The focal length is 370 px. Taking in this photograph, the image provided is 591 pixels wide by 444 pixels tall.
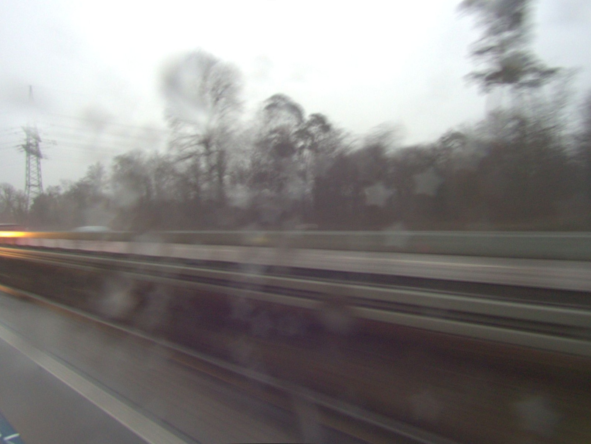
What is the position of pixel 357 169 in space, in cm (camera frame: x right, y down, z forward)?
(598, -500, 3663)

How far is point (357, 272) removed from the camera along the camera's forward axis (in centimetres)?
441

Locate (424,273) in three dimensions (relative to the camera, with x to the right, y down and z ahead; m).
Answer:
(1.34, 0.53, 3.95)

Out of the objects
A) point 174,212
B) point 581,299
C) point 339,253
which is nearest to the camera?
point 581,299

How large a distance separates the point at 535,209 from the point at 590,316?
854mm

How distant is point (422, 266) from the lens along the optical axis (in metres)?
3.60

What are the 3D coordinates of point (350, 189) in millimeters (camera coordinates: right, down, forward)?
(5894, -3414, 40018)

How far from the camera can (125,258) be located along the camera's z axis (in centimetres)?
789

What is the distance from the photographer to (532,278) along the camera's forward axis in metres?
3.04

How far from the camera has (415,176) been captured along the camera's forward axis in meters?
48.1

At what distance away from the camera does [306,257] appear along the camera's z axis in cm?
421

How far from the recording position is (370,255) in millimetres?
3845

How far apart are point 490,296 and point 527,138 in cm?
4036

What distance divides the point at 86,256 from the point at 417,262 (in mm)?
7627

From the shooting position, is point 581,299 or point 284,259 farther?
point 284,259

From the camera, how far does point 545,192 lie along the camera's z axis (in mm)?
3030

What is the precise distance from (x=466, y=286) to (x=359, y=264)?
3.50ft

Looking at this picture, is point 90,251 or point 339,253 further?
point 90,251

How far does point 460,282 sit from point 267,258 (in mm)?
2141

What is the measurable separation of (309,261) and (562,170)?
96.1 inches

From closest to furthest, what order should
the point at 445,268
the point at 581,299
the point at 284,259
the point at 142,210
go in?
the point at 581,299, the point at 445,268, the point at 284,259, the point at 142,210

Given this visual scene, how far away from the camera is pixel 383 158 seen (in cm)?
3888

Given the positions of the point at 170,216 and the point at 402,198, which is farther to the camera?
the point at 170,216
